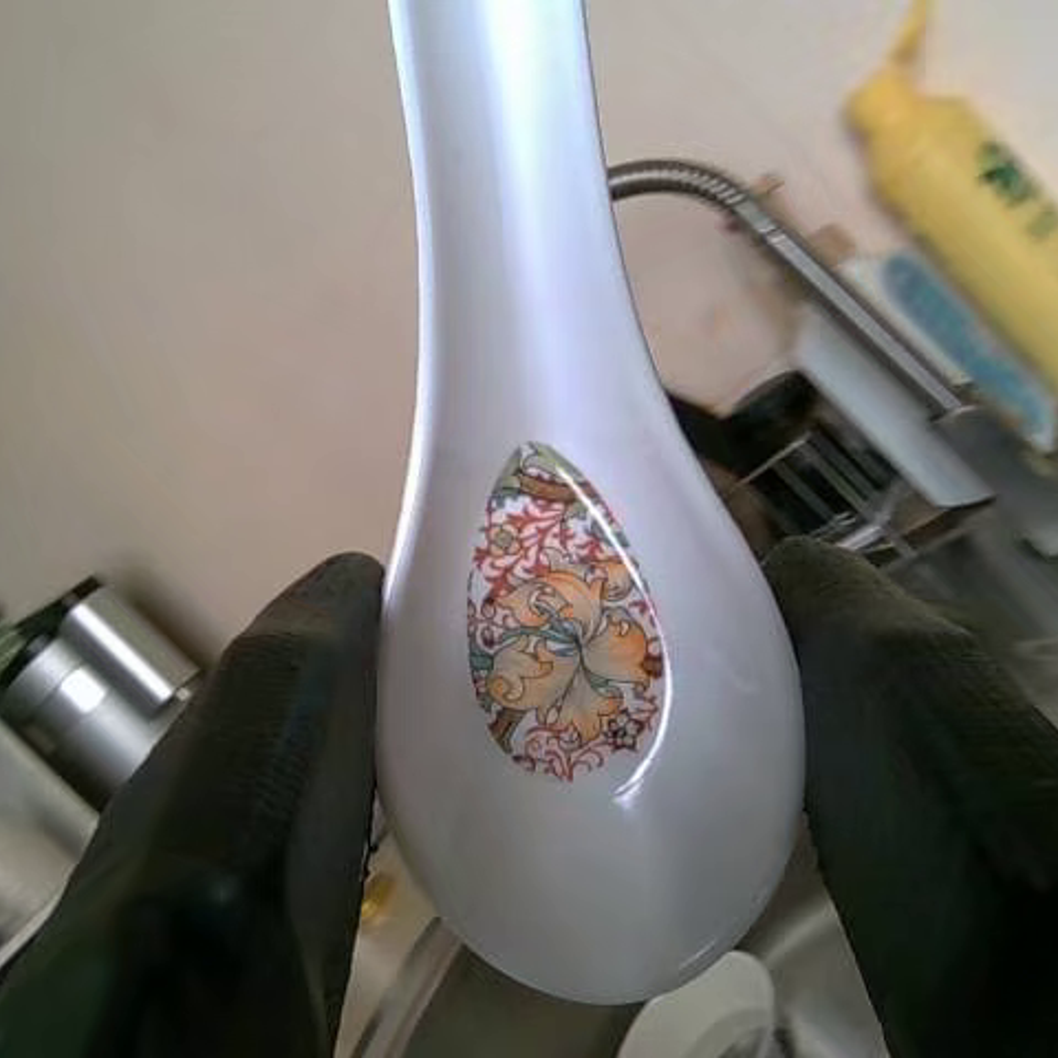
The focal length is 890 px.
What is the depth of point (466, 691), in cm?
9.2
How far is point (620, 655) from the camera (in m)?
0.09
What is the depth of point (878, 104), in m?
0.40
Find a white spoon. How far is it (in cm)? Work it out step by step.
Location: (569, 554)
Opposite edges: (589, 71), (589, 999)
Apparent span = 999 - 71 = 928 px
True span ~ 9.6 cm
Depth = focal length * true span / apparent span = 890 * 9.6 / 928 = 9.2 cm
